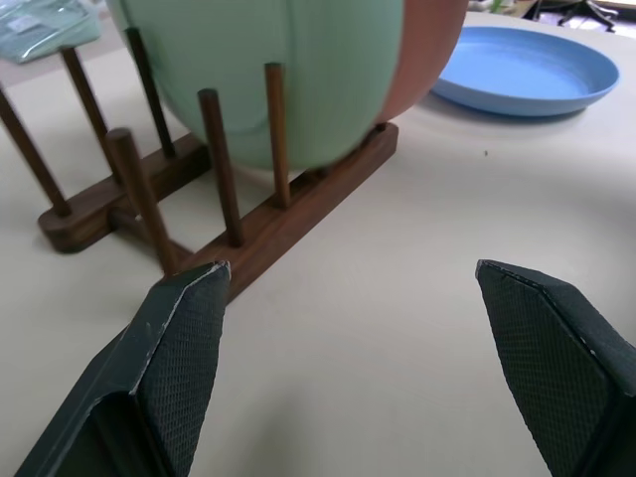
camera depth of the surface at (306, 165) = 214 mm
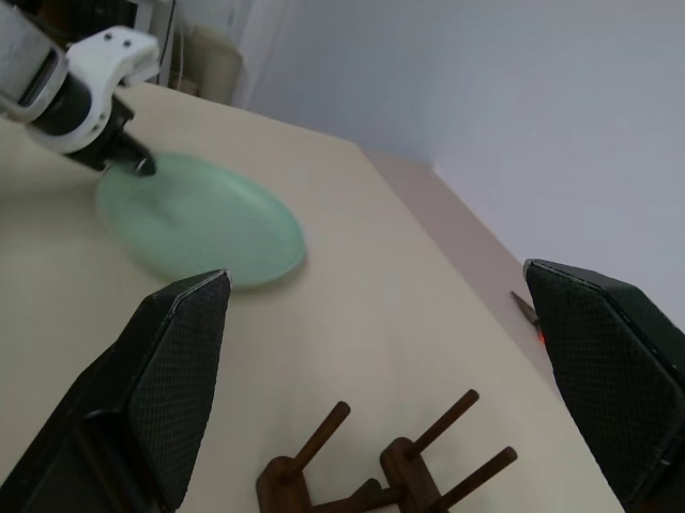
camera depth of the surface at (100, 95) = 310 mm
